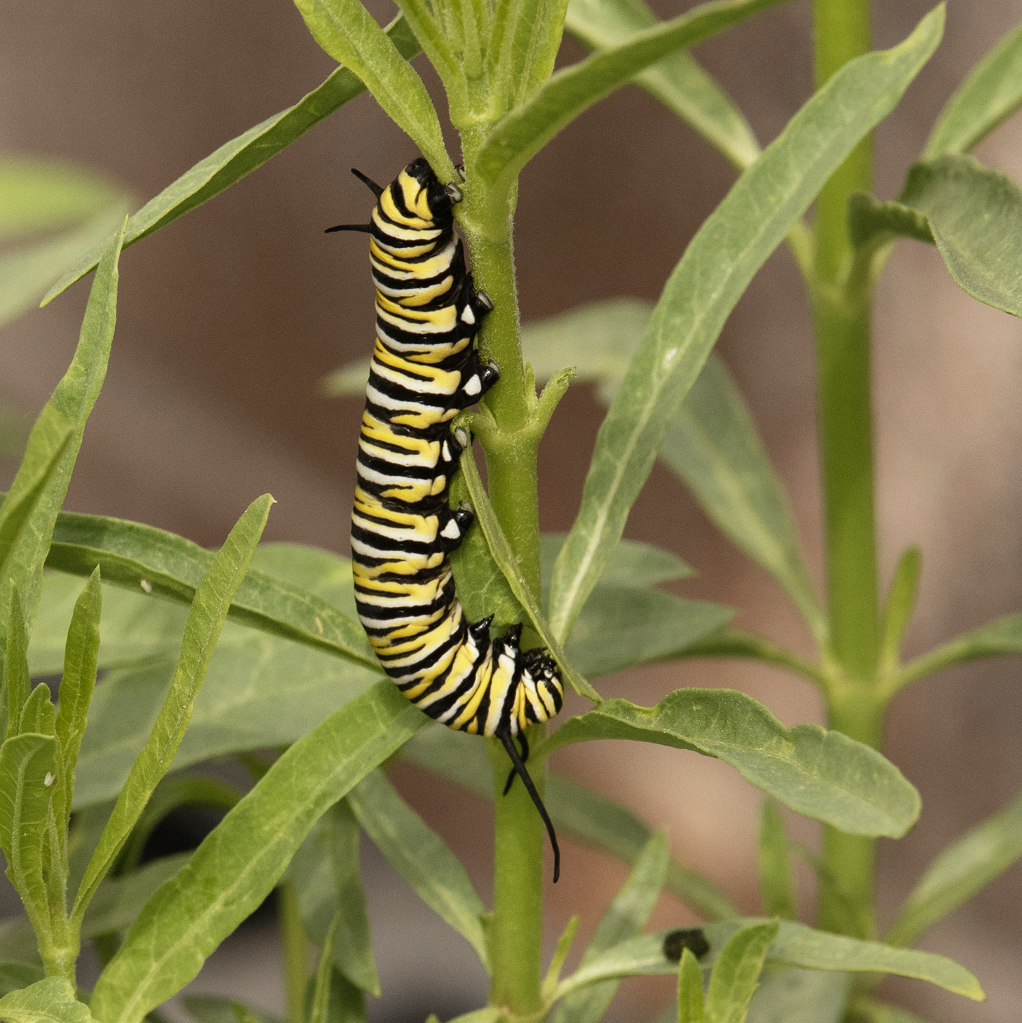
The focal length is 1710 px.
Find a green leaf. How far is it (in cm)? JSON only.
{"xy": [719, 294], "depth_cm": 12.3}
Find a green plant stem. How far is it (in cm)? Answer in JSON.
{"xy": [525, 542], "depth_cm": 11.2}
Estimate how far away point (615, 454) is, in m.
0.12
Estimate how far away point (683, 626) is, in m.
0.15
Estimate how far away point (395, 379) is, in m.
0.12
